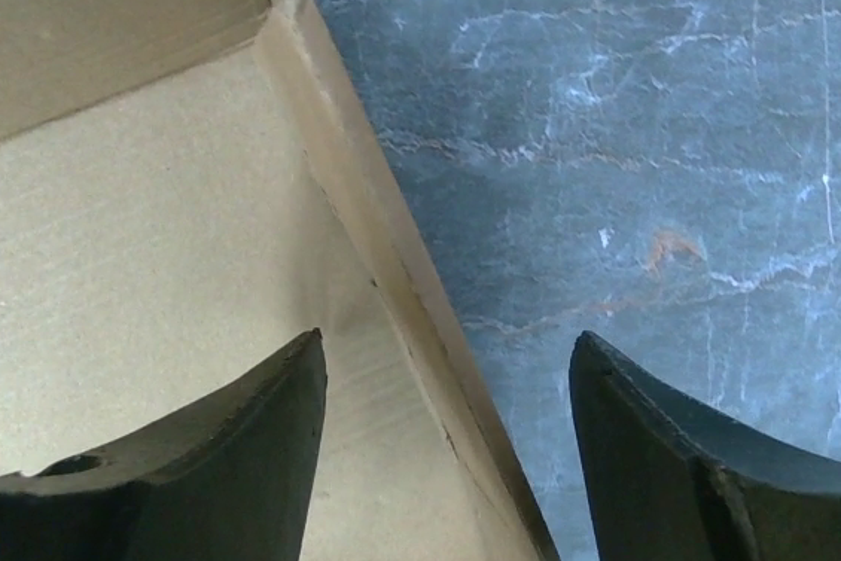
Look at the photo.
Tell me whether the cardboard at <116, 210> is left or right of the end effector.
I'm going with left.
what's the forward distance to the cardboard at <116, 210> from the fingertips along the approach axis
1.8 cm in the pointing direction.
